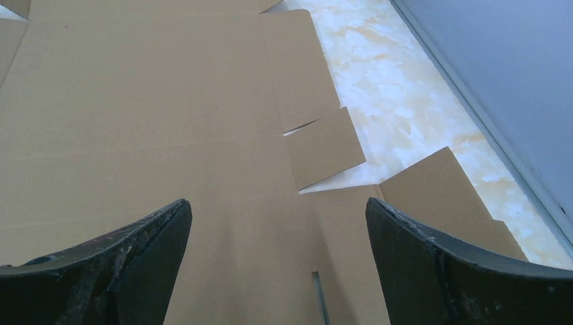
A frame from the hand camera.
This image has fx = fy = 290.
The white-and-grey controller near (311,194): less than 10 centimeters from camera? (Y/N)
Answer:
This image doesn't seem to have a white-and-grey controller in it.
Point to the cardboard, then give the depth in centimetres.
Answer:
(169,116), 26.6 centimeters
